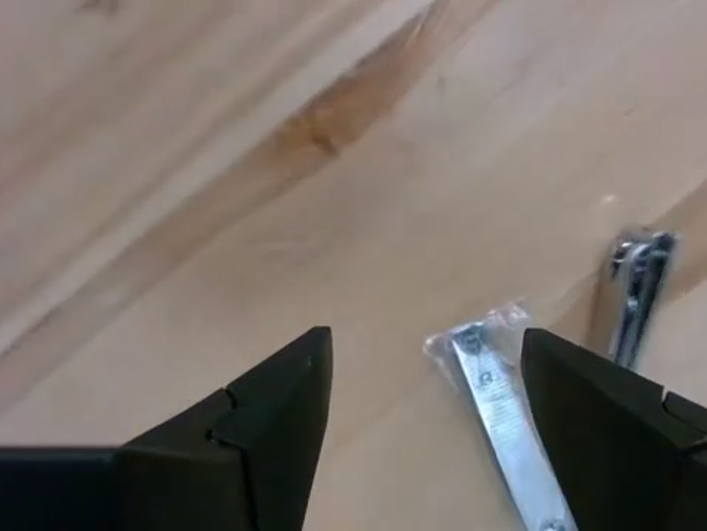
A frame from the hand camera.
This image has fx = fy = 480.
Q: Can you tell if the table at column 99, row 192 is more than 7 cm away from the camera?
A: Yes
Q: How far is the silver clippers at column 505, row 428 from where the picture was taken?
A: The camera is 15.0 cm from the silver clippers at column 505, row 428.
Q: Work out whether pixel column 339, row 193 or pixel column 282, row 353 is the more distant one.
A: Pixel column 339, row 193, I'd say.
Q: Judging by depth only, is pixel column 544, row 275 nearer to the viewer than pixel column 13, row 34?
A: No
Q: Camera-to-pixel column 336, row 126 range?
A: Estimated at 13.3 cm.
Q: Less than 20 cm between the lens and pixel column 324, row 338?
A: Yes
